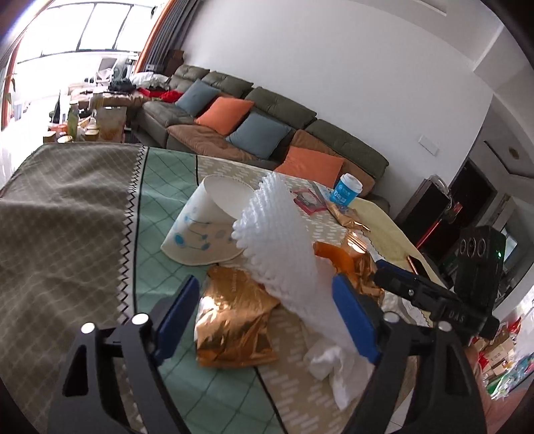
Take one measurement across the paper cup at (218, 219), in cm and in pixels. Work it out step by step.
Actual span: about 8.9 cm
Edge pixels: (191, 265), (241, 181)
Span in the image = sqrt((241 - 191)^2 + (265 - 181)^2) = 98 px
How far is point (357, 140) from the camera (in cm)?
140.0
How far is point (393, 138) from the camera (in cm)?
133.8
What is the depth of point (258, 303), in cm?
14.4
